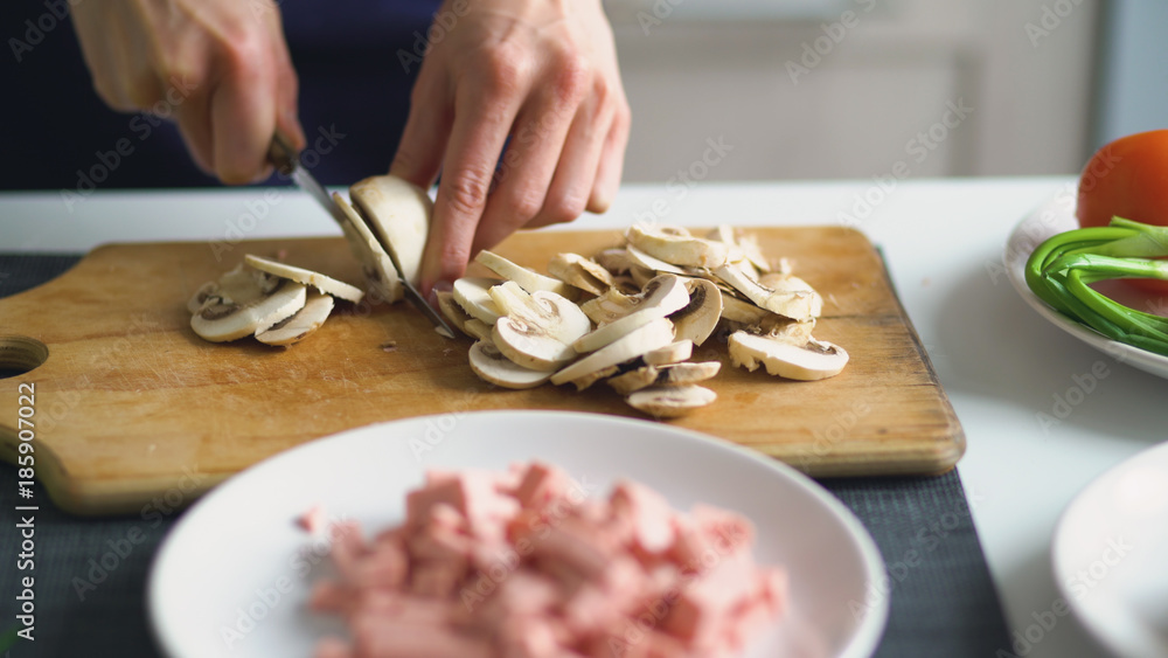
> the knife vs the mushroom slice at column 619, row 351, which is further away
The farther one is the knife.
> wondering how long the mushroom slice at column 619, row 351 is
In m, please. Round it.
Roughly 0.05 metres at its longest.
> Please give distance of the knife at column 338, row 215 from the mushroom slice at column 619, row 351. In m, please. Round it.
It's about 0.18 metres.
